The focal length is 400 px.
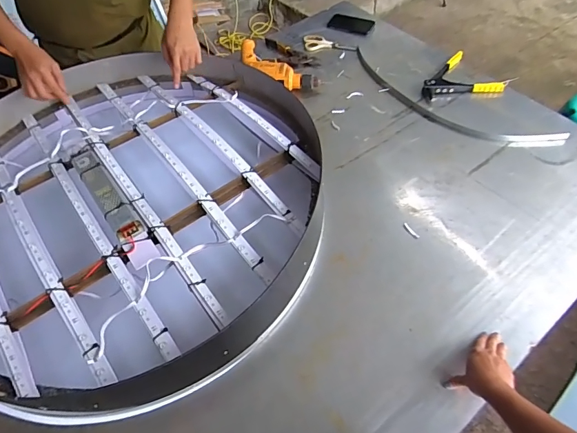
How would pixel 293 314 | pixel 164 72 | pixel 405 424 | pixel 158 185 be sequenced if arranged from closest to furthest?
pixel 405 424, pixel 293 314, pixel 158 185, pixel 164 72

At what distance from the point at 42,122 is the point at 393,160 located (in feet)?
3.199

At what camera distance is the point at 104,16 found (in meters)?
1.042

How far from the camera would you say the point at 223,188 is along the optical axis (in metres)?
0.903

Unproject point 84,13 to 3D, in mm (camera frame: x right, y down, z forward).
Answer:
(-520, -522, 1031)

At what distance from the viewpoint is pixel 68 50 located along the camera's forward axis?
3.726 feet

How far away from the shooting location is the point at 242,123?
3.422 feet

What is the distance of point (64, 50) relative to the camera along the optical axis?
1136mm

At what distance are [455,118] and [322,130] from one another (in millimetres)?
398

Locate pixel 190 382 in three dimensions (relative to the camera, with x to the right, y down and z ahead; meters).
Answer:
(-0.180, 0.308, 0.758)

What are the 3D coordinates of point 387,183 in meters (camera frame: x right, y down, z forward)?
(0.262, -0.089, 1.025)

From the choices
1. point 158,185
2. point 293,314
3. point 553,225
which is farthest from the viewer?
point 158,185

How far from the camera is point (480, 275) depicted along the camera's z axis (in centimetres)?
83.0

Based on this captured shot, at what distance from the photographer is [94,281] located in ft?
2.681

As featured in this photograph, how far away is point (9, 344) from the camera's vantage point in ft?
2.356

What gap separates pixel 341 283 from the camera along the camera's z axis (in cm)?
83.4

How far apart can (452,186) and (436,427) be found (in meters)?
0.556

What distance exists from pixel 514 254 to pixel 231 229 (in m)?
0.616

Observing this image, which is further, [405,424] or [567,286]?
[567,286]

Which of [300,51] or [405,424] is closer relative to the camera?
[405,424]

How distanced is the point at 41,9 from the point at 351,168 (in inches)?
35.19

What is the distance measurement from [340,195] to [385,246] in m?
0.173
